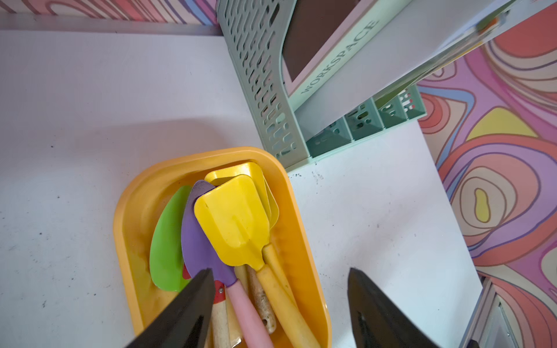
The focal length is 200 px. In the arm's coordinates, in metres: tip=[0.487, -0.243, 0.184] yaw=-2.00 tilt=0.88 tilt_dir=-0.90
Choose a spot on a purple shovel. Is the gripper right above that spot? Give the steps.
Purple shovel: at (198, 241)
Going straight down, the gripper lands at: (221, 255)
Gap right in the image ≈ -0.024 m
Gap up in the image ≈ 0.013 m
Image right, in the arm's axes = (cos(yaw), sin(yaw)) = (cos(-2.00), sin(-2.00)) = (-0.416, -0.909)
Image up, in the arm's axes = (-sin(yaw), cos(yaw)) = (0.909, -0.416)
Move = gap right · image right + gap up · image up = -0.024 · (-0.416, -0.909) + 0.013 · (0.909, -0.416) = (0.022, 0.016) m
Target = tip + move = (0.487, -0.243) + (0.022, 0.016) = (0.509, -0.227) m
Length of the move = √(0.022² + 0.016²) = 0.027 m
Lined up (within 0.02 m)? 0.027 ≥ 0.02, so no
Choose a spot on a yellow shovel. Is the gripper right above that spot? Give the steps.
Yellow shovel: at (233, 220)
Going straight down, the gripper lands at: (221, 255)
Gap right in the image ≈ 0.013 m
Gap up in the image ≈ 0.034 m
Image right, in the arm's axes = (cos(yaw), sin(yaw)) = (cos(-2.00), sin(-2.00)) = (-0.416, -0.909)
Image up, in the arm's axes = (-sin(yaw), cos(yaw)) = (0.909, -0.416)
Move = gap right · image right + gap up · image up = 0.013 · (-0.416, -0.909) + 0.034 · (0.909, -0.416) = (0.025, -0.026) m
Target = tip + move = (0.487, -0.243) + (0.025, -0.026) = (0.512, -0.269) m
Length of the move = √(0.025² + (-0.026)²) = 0.036 m
Lined up (within 0.02 m)? 0.036 ≥ 0.02, so no
